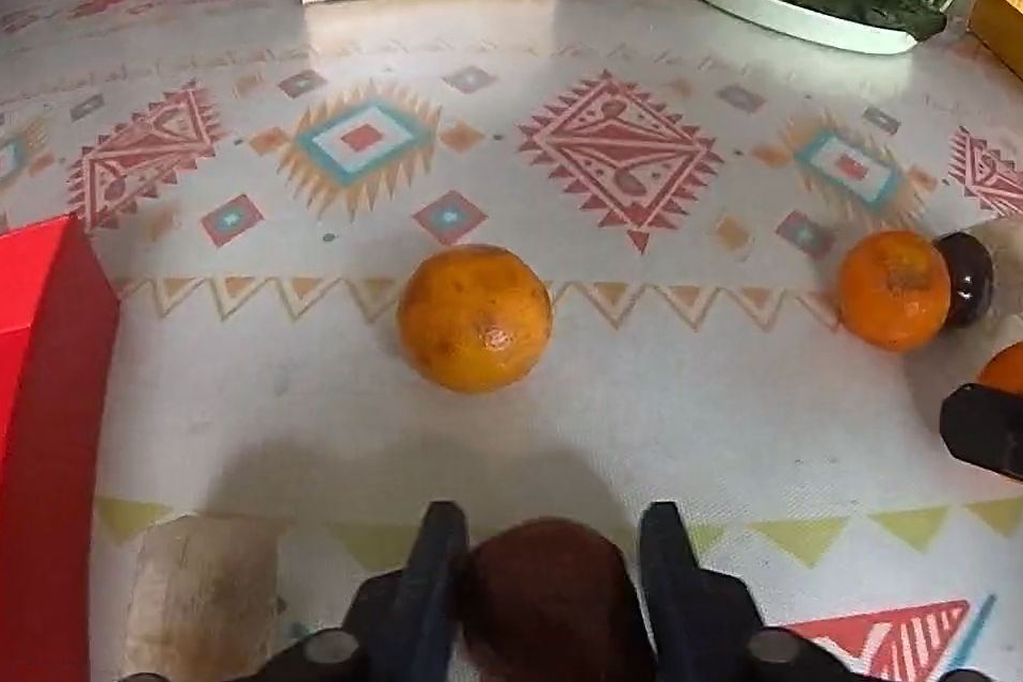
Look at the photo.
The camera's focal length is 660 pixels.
A grasp on the dull orange fruit at (476,312) requires a jaw opening of about 3.3 centimetres.
In the comparison between the dull orange fruit at (476,312) and the dark brown wrinkled oval fruit at (546,606), the closer to the camera is the dark brown wrinkled oval fruit.
